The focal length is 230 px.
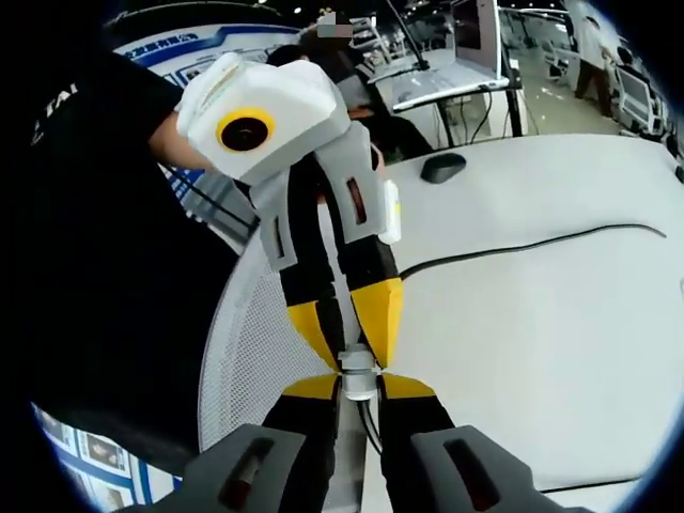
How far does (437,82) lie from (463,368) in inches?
21.72

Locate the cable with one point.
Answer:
(371, 422)

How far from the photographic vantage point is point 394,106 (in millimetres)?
372

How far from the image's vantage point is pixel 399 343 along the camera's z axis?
0.864ft

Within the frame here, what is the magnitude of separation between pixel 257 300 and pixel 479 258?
29.3 centimetres

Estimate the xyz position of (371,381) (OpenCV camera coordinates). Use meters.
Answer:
(0.011, 0.061, 0.109)

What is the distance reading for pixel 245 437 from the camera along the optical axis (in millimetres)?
47

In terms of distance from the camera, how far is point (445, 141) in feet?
4.833

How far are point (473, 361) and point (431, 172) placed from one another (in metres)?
0.329

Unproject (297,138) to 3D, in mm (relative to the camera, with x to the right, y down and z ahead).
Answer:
(-26, -63, 98)

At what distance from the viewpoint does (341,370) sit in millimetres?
120

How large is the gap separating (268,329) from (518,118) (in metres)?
0.753

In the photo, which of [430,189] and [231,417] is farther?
[430,189]

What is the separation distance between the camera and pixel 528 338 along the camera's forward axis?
187 mm

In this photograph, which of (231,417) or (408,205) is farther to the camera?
(408,205)

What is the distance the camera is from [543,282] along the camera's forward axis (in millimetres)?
207

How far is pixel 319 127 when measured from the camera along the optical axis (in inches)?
3.71
